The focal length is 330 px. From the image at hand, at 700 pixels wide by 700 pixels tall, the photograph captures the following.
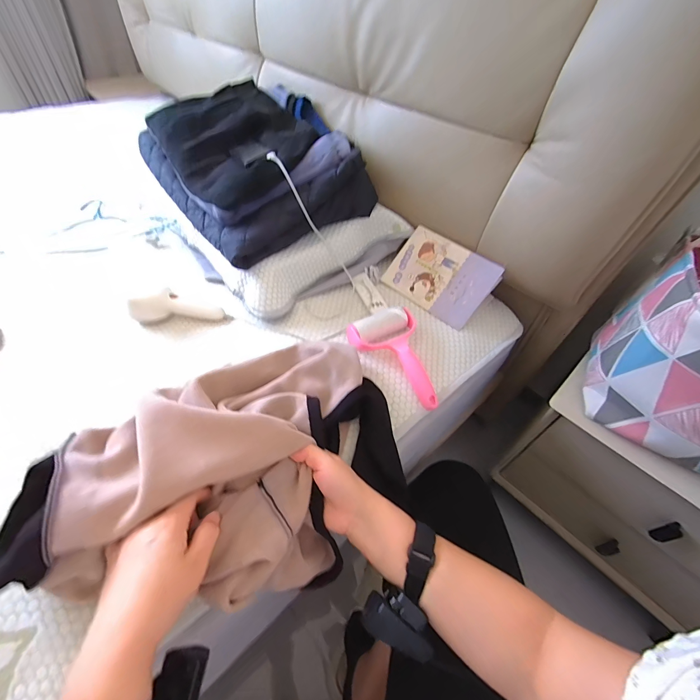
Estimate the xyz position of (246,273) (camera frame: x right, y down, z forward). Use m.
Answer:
(-0.190, -0.140, 0.613)

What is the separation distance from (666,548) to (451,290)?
1.867 ft

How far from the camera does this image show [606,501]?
24.30 inches

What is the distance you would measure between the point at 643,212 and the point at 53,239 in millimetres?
1141

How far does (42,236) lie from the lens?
751 mm

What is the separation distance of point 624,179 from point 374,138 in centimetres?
44.4

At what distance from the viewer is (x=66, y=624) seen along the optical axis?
0.335 m

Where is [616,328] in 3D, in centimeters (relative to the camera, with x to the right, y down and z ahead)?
(45.1, -3.6, 56.6)

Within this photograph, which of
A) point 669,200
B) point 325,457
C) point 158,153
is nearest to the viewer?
point 325,457

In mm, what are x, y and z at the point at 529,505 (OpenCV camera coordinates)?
(417, 361, 776)

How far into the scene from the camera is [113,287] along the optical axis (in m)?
0.688

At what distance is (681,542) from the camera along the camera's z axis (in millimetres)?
532

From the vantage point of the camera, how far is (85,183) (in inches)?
37.98

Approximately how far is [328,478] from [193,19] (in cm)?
137.7

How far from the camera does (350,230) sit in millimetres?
675

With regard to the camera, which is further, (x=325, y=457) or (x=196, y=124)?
(x=196, y=124)

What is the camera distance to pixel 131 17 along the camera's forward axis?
4.229 feet

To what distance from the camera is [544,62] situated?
1.555 ft

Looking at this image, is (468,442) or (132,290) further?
(468,442)

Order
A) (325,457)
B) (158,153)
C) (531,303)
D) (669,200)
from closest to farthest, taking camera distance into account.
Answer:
(325,457) → (669,200) → (531,303) → (158,153)

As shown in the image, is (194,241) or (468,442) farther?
(468,442)

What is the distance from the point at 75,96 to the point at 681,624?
2781mm

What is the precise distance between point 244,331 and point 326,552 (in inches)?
15.00
